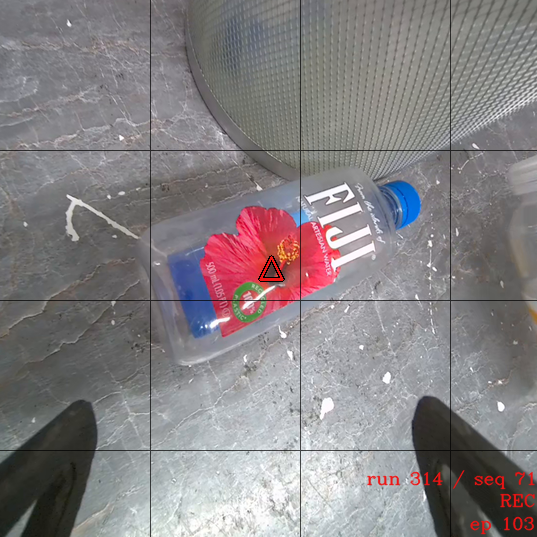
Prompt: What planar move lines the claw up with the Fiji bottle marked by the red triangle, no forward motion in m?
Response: right 0.007 m, up 0.012 m

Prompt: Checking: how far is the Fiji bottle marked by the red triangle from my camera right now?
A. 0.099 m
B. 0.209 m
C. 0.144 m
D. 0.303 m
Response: C

